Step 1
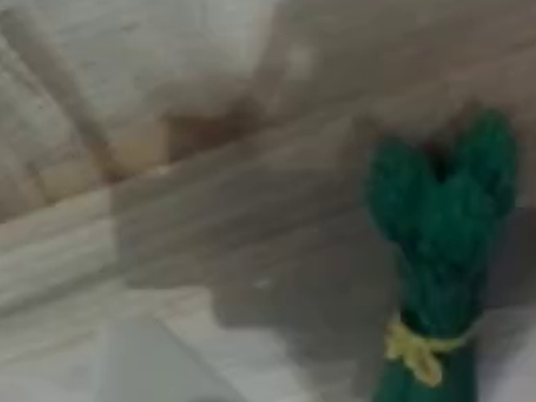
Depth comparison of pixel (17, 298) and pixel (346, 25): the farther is pixel (17, 298).
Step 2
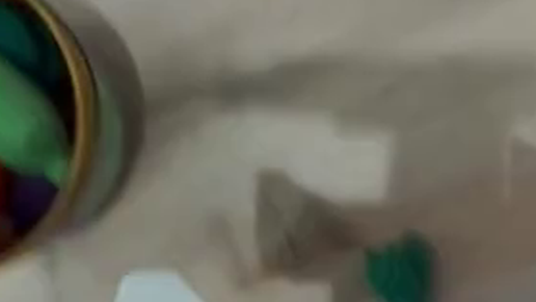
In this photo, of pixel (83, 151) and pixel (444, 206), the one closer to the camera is pixel (83, 151).
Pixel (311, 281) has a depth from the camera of 391 millimetres.
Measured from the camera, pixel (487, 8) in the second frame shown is 399 millimetres away.
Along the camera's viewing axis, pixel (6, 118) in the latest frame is 325 millimetres out.
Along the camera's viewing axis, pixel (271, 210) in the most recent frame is 399 millimetres out.
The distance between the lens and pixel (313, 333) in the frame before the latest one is 213 millimetres.
